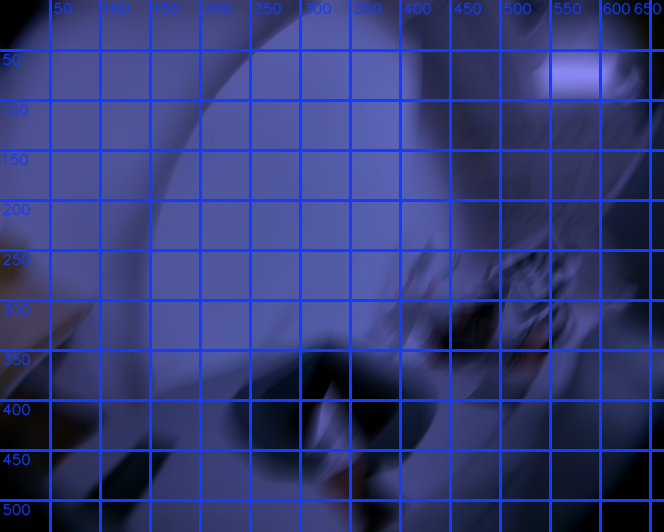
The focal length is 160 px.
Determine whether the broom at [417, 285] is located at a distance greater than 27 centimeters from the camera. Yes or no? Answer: no
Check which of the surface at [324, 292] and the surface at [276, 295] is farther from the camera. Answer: surface at [324, 292]
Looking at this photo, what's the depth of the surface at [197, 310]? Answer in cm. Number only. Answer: 23.7
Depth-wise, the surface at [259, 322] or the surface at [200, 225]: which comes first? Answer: surface at [200, 225]
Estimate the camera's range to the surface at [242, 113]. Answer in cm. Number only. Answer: 20.9
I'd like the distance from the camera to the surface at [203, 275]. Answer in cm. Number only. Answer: 23.7
